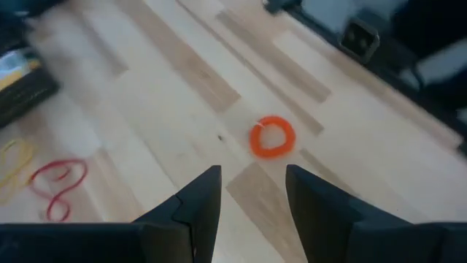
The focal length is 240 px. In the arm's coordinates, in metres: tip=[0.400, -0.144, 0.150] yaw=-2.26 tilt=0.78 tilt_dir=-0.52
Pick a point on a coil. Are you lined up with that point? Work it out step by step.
Coil: pixel (271, 137)
Going straight down, the gripper lands at: (269, 211)
Error right in the picture ≈ 0.008 m
Error up in the picture ≈ 0.087 m
Picture right, in the arm's axes = (cos(yaw), sin(yaw)) = (cos(-2.26), sin(-2.26)) = (-0.636, -0.772)
Picture up, in the arm's axes = (-sin(yaw), cos(yaw)) = (0.772, -0.636)
Move = error right · picture right + error up · picture up = 0.008 · (-0.636, -0.772) + 0.087 · (0.772, -0.636) = (0.062, -0.062) m
New position = tip + move = (0.400, -0.144) + (0.062, -0.062) = (0.462, -0.206) m
Distance to move = √(0.062² + (-0.062)²) = 0.088 m
Lined up (within 0.02 m)? 0.088 ≥ 0.02, so no
